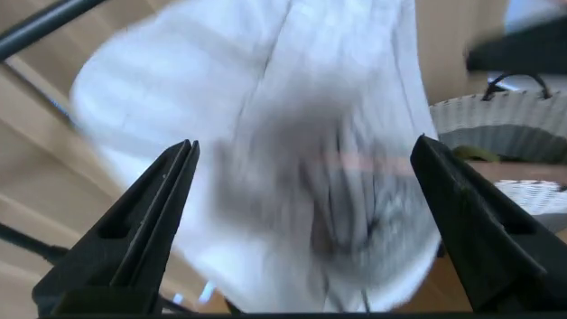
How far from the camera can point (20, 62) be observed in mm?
472

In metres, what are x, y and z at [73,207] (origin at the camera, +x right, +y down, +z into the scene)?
(-0.507, 0.116, 0.703)

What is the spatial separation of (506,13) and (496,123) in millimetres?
377

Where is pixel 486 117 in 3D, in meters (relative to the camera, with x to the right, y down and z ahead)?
(0.556, -0.114, 0.799)

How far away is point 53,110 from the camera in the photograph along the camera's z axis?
541 mm

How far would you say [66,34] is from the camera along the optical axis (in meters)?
0.479

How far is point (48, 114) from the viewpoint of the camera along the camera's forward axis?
0.544 m

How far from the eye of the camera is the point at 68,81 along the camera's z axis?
52.7 centimetres

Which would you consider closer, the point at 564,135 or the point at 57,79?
the point at 57,79

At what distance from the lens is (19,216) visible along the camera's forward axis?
655mm

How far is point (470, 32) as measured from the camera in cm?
89.4

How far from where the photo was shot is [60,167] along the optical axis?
0.626m

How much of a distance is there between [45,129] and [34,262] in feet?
1.397

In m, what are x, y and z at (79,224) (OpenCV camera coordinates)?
(-0.517, 0.165, 0.738)

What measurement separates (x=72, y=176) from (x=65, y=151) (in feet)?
0.245

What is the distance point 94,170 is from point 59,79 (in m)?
0.224

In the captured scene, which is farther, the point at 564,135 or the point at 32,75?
the point at 564,135

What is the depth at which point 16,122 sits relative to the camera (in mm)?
529

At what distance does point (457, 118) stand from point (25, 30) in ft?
2.987

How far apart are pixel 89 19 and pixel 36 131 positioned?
0.814 feet
